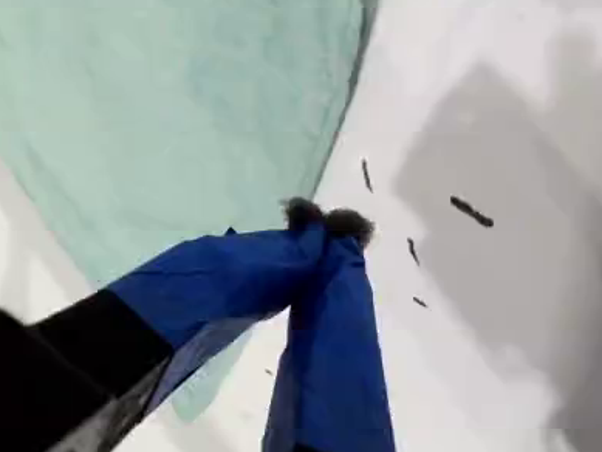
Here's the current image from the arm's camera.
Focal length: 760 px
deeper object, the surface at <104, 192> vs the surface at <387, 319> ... The surface at <104, 192>.
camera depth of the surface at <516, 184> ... 229 millimetres.
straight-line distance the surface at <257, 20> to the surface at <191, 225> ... 95 millimetres.
